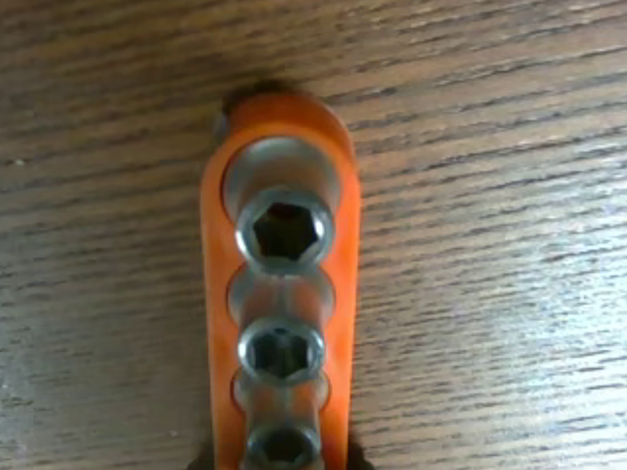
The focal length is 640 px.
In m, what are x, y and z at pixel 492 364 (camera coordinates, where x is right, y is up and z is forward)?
(0.024, -0.018, 0.089)

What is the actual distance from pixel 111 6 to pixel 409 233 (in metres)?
0.042

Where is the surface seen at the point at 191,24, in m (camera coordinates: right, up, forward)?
(-0.013, 0.022, 0.067)

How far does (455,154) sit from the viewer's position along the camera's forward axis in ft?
0.249

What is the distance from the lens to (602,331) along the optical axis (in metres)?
0.087

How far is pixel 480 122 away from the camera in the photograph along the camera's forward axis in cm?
7.5

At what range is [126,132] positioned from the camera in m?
0.072

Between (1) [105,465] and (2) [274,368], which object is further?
(1) [105,465]

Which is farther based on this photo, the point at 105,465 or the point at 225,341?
the point at 105,465

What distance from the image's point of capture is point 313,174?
65 mm

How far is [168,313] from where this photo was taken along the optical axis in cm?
8.3

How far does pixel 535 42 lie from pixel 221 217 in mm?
38

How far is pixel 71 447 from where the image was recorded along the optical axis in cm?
9.2

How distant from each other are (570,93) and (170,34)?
0.044 m

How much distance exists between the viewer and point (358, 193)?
2.75 inches

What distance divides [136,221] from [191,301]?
0.043 feet

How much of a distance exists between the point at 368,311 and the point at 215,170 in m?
0.030

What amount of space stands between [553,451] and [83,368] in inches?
2.75

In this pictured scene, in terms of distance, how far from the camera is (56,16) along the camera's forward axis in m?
0.066

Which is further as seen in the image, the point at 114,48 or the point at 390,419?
the point at 390,419

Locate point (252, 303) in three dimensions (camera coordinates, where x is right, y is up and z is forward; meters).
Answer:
(-0.007, -0.008, 0.069)
